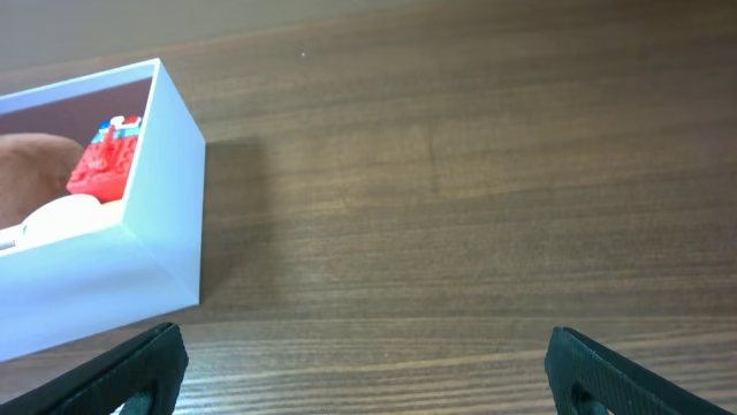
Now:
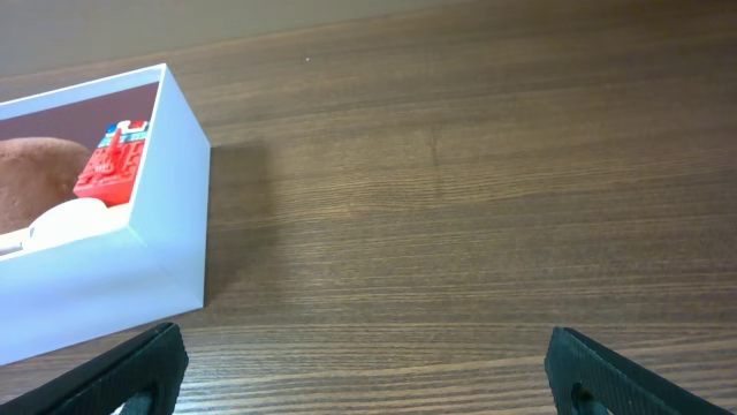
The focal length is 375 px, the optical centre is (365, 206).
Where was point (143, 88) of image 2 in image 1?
[136, 83]
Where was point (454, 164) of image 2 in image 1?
[450, 159]
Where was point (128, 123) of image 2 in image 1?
[121, 119]
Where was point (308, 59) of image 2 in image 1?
[303, 54]
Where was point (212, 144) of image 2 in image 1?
[207, 140]
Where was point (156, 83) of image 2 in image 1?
[149, 79]
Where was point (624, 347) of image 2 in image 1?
[619, 340]
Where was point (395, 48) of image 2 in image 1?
[391, 44]
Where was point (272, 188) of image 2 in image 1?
[268, 184]
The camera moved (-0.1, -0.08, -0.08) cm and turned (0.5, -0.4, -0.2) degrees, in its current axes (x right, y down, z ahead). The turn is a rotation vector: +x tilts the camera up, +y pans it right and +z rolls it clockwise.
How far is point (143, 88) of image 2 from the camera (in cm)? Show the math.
Same point in image 1: (136, 83)
Lens distortion: small
With the camera's turn undone = (136, 83) rotated by (-0.5, 0.4, 0.2) degrees = (141, 86)
Parallax in x = 141 - 143 = -2 px, too small to triangulate
Depth ≈ 32.9 cm
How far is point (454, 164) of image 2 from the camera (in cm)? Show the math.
Same point in image 1: (450, 159)
Lens distortion: small
With the camera's turn undone = (450, 159) rotated by (-0.5, 0.4, 0.2) degrees = (453, 163)
Parallax in x = 453 - 454 = -1 px, too small to triangulate
Depth ≈ 32.2 cm
